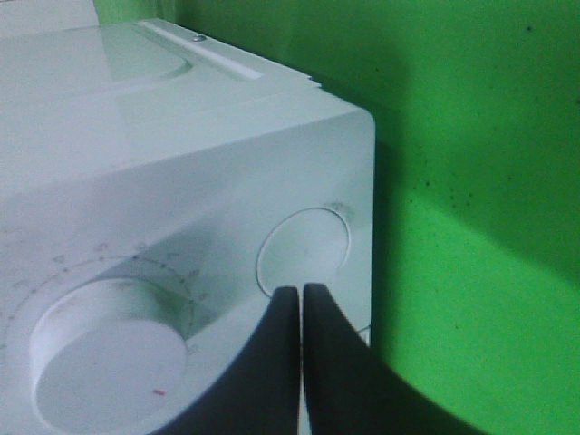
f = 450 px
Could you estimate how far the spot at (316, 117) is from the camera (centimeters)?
14 centimeters
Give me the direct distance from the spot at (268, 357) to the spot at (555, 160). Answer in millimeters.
78 millimeters
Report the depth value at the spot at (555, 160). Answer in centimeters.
10 centimeters
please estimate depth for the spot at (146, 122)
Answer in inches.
6 inches
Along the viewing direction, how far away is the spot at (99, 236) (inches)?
4 inches
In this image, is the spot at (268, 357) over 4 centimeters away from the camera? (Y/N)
Y
